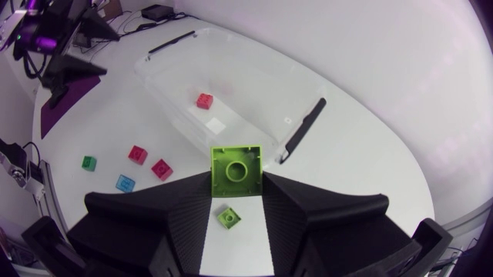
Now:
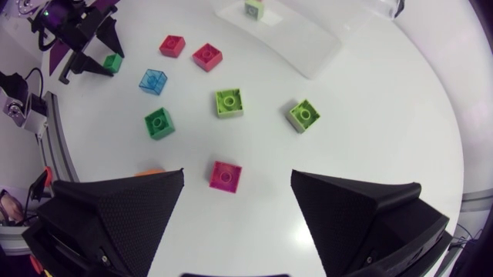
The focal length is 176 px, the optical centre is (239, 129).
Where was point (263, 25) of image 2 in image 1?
[209, 133]
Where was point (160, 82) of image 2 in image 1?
[130, 185]
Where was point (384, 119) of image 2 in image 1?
hidden
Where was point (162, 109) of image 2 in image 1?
hidden
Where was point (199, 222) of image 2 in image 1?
out of view
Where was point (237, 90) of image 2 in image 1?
hidden
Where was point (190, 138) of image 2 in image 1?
hidden
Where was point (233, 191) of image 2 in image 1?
hidden
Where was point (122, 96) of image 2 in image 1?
[103, 190]
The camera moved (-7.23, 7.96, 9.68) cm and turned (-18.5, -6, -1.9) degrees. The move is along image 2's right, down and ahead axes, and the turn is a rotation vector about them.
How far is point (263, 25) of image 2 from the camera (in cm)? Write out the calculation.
Same point in image 1: (209, 133)
Lens distortion: too large to triangulate
Depth by eye ≈ 27.7 cm
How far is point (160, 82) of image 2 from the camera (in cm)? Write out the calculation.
Same point in image 1: (130, 185)
Lens distortion: too large to triangulate
Depth by eye ≈ 23.7 cm
